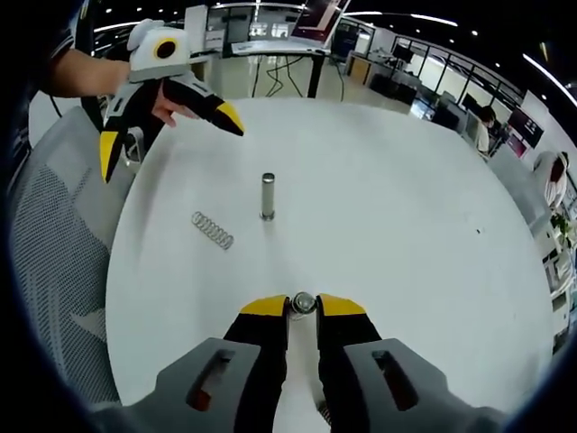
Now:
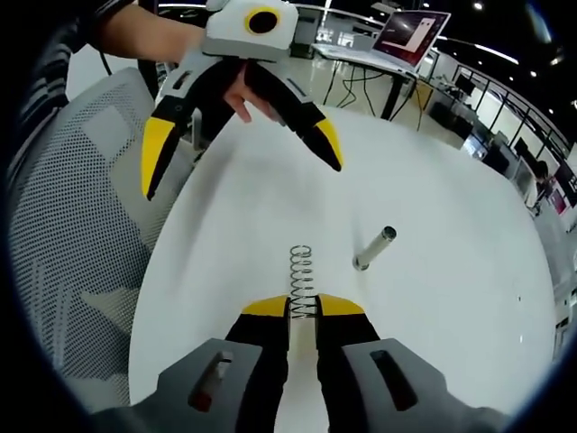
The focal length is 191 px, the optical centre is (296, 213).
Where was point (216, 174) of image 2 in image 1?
[151, 176]
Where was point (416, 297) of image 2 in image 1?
[332, 236]
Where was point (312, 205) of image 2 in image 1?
[224, 179]
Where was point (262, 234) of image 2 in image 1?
[186, 209]
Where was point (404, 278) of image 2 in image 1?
[314, 221]
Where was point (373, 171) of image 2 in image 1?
[283, 142]
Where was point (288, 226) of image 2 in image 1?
[204, 200]
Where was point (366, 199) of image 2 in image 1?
[273, 165]
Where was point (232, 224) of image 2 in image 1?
[164, 208]
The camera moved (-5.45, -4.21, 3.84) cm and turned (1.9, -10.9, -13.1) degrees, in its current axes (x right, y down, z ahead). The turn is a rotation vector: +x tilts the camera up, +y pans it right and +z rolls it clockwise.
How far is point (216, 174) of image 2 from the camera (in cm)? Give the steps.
Same point in image 1: (151, 176)
Lens distortion: too large to triangulate
Estimated depth: about 22.5 cm
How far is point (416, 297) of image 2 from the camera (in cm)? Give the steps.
Same point in image 1: (332, 236)
Lens distortion: too large to triangulate
Estimated depth: about 15.4 cm
